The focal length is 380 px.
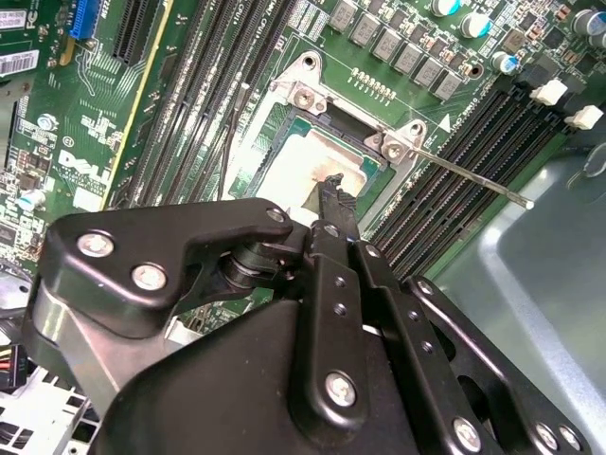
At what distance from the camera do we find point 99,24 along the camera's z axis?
0.497ft

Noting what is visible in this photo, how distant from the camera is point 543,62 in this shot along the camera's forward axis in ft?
0.479

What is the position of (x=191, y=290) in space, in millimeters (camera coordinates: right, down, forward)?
(-29, 17, 99)

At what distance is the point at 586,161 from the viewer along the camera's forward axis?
0.158 meters

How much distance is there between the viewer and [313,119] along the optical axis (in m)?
0.164

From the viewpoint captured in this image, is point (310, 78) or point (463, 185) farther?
point (463, 185)

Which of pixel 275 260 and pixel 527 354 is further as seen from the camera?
pixel 527 354

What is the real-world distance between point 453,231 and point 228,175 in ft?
0.385

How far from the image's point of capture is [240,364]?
6.7cm

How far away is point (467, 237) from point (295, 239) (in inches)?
4.58

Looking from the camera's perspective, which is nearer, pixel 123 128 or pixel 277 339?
pixel 277 339

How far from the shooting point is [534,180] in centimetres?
18.0

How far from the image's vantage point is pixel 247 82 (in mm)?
160

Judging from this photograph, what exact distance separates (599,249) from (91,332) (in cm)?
16.8

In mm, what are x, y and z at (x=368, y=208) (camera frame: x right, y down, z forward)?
(34, -8, 189)

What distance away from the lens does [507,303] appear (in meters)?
0.164

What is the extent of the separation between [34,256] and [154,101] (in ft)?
0.430

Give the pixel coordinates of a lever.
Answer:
(473,176)
